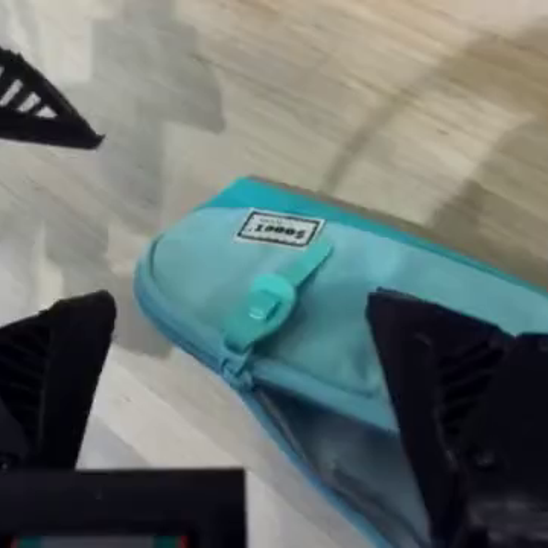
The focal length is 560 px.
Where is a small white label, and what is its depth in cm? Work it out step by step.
Location: (268, 227)
Edges: (244, 224), (315, 233)
Size in the image = sqrt((315 - 244)^2 + (233 - 224)^2) = 72 px
Real size ≈ 3.1 cm
Distance from the camera = focal length * real size / size in the image = 560 * 3.1 / 72 = 24.1 cm
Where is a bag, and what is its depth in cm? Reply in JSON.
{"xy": [258, 276], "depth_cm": 21.7}
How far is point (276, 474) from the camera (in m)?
0.312
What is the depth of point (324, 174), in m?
0.266
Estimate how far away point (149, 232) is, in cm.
31.7
